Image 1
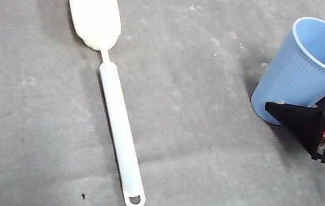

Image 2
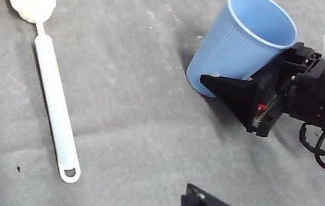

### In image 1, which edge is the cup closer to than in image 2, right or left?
right

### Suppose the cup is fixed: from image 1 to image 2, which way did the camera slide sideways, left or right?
right

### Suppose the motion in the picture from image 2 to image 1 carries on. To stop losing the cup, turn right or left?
right

